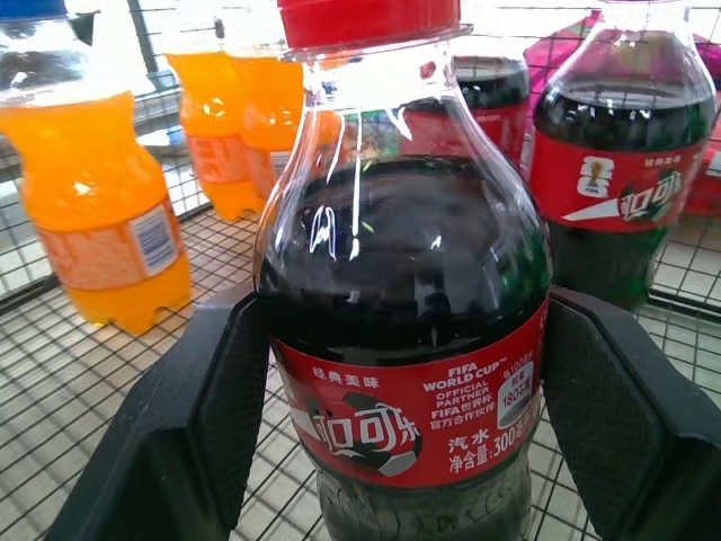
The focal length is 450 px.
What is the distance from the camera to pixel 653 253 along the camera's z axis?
0.18 m

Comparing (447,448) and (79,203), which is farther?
(79,203)

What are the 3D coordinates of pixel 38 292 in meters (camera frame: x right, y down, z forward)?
(-0.199, 0.015, 0.276)

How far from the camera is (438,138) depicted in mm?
77

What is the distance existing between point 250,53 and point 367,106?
0.683 ft

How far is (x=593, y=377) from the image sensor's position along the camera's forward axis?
72mm

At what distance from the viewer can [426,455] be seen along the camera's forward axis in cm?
7.8

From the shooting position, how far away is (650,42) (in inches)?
6.00

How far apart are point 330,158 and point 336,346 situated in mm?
32

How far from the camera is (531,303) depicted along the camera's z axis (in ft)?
0.24

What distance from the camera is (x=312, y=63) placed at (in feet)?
0.23

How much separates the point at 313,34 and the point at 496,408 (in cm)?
6.7

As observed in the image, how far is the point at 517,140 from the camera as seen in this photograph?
7.93 inches

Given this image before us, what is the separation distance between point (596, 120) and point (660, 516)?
0.14 meters

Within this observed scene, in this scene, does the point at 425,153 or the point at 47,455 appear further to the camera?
the point at 47,455

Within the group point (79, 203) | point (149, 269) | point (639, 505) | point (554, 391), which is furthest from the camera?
point (149, 269)

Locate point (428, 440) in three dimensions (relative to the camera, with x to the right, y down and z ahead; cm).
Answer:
(1.3, 2.9, 7.6)

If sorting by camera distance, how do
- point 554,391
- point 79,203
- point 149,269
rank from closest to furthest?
point 554,391
point 79,203
point 149,269

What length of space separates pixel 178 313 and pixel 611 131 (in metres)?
0.23

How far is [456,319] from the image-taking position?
6.8 cm

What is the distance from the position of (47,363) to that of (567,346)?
24.7 cm

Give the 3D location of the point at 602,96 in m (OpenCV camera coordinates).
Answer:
(0.088, -0.062, 0.158)

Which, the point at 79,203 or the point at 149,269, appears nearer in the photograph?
the point at 79,203
